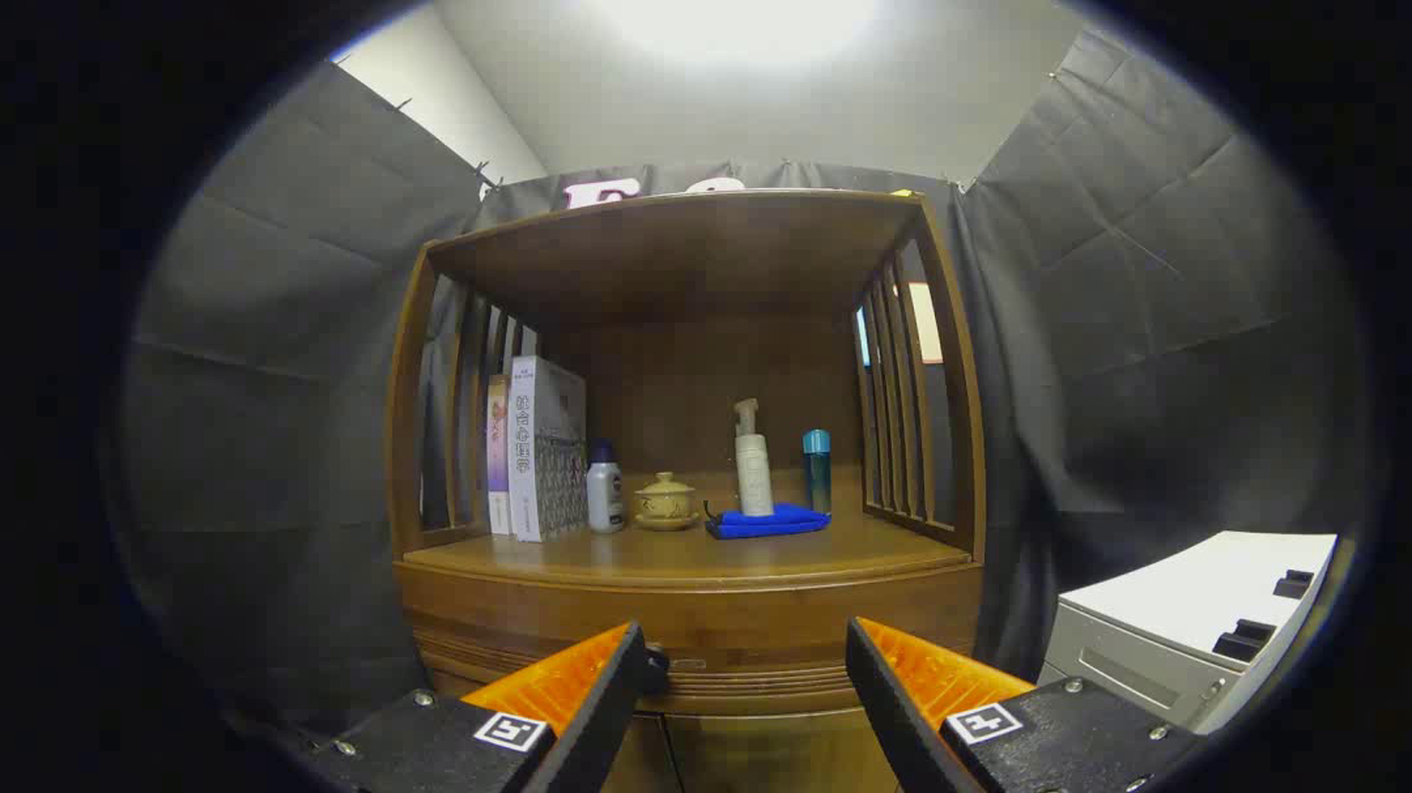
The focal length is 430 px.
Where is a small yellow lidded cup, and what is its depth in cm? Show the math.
Location: (666, 499)
Edge pixels: (633, 501), (698, 501)
Size in pixels = 698 − 633 = 65 px
Actual size ≈ 8.7 cm
Distance = focal length × actual size / size in pixels = 430 × 8.7 / 65 = 57.6 cm
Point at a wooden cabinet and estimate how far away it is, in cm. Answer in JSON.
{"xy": [688, 610], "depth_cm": 30.1}
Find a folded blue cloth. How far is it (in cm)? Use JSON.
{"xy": [768, 521], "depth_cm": 49.0}
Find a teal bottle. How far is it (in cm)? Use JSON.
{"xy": [817, 468], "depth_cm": 57.1}
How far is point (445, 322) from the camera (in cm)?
96.1
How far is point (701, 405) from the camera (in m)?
0.68
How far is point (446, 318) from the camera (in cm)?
96.4
